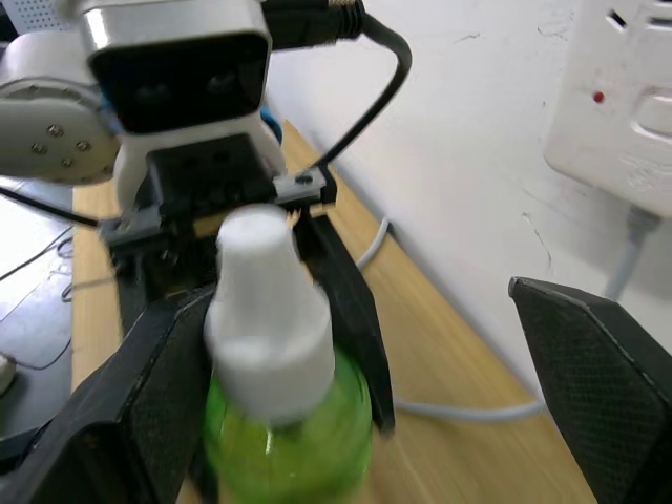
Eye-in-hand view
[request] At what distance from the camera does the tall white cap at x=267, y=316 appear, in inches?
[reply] Around 3.1 in.
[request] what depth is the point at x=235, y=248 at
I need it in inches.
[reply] Around 2.9 in.
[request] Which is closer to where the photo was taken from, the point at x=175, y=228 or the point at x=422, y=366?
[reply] The point at x=175, y=228.
